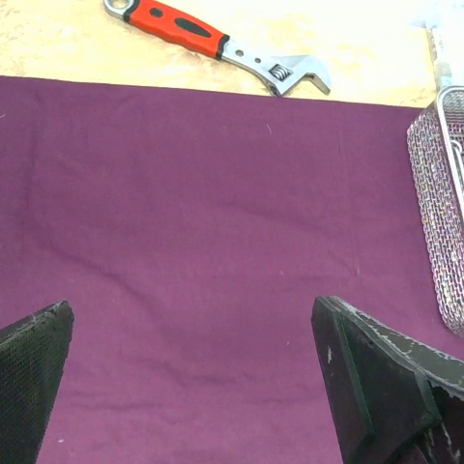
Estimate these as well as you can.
### Distance of the dark-purple cloth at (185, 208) from the gripper fingertips, in cm? Just the number.
25

### What is the forward (approach-axis) distance from the jaw tips to the red-handled wrench, in cm? Just the number.
35

### Relative to the gripper, how far over to the left or right is the red-handled wrench, in cm? Just the number. Positive means left.
-9

